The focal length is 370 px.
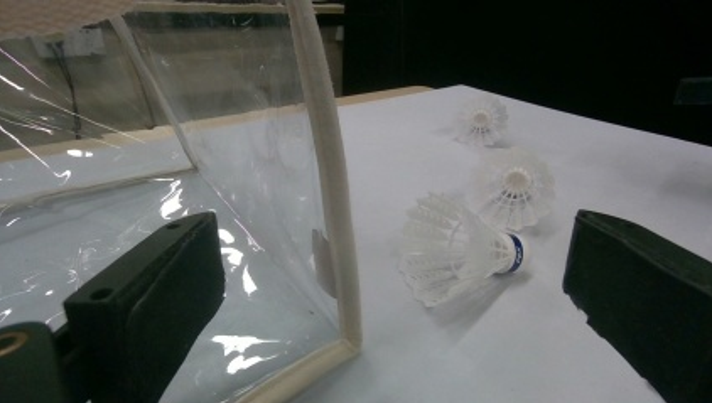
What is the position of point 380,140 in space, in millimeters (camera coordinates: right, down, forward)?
(28, -70, 426)

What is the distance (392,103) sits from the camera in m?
0.55

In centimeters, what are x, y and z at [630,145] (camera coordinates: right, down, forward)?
(34.9, -7.1, 46.2)

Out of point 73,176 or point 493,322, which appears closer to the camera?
point 493,322

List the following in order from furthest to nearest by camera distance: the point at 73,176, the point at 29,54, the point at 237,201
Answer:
the point at 29,54
the point at 73,176
the point at 237,201

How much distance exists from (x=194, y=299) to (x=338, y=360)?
0.12m

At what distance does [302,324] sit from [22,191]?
261 mm

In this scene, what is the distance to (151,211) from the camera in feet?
0.89

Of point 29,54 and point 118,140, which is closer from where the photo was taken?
point 118,140

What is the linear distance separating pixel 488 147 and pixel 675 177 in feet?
0.64

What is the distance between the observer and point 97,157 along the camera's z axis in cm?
34.2

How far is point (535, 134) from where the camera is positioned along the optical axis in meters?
0.48

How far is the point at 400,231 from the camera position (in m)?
0.27

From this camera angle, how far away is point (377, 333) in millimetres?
193

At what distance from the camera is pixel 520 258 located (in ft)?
0.74

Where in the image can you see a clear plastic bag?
(210,169)

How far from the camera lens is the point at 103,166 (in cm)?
32.8

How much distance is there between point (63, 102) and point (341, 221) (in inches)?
54.72
